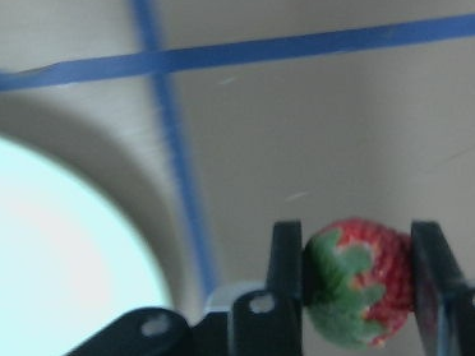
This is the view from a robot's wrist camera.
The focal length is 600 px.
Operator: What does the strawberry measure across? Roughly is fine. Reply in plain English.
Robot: The span of the strawberry from edge to edge is 1 inch.
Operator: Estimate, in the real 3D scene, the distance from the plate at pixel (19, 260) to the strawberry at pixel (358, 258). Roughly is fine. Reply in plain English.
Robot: The plate at pixel (19, 260) and the strawberry at pixel (358, 258) sit about 8 inches from each other.
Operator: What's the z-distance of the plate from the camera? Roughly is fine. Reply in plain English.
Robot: The scene depth at the plate is 11 inches.
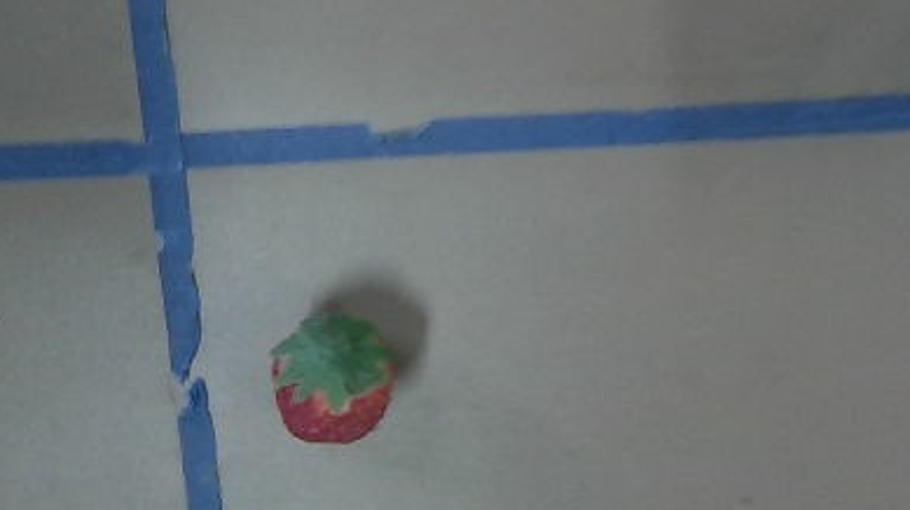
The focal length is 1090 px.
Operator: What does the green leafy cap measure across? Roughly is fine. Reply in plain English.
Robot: The span of the green leafy cap from edge to edge is 1 inch.
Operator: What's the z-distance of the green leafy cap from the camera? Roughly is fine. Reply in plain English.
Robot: The scene depth at the green leafy cap is 11 inches.
